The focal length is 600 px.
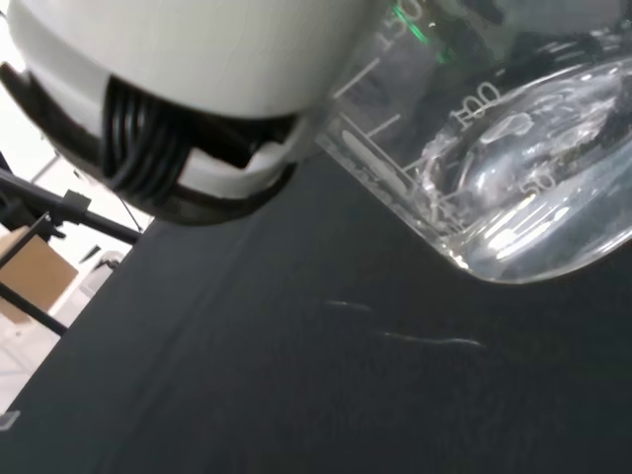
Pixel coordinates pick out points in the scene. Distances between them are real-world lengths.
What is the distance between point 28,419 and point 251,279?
239 mm

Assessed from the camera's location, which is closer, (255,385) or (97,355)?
(255,385)

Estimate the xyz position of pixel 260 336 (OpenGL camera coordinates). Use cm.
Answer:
(-3.6, -6.1, -37.2)

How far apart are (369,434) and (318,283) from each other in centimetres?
13.3

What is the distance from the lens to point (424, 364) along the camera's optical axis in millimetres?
267

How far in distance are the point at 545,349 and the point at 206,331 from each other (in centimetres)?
25.3

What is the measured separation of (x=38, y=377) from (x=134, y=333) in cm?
13.7

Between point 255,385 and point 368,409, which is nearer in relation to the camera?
point 368,409

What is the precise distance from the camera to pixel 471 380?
24.3cm

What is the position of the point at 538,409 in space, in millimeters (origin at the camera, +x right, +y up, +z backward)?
(78, -61, -215)

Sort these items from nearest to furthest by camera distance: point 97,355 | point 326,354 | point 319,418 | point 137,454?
point 319,418 < point 326,354 < point 137,454 < point 97,355

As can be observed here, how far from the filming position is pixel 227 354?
15.01 inches

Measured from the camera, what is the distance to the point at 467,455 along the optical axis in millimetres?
220

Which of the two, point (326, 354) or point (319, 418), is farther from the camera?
point (326, 354)

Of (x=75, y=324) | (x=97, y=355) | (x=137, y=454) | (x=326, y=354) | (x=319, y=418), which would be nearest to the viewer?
(x=319, y=418)

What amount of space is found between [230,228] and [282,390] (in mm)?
255

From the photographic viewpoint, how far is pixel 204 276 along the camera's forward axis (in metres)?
0.50

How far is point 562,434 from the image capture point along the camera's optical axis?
0.20m

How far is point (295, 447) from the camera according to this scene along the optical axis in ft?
0.92

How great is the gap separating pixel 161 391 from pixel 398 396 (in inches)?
7.74

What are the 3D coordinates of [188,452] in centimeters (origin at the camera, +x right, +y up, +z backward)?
(-7.1, -11.7, -33.0)

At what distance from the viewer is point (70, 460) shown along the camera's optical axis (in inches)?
16.05

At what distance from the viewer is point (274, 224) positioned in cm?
48.9
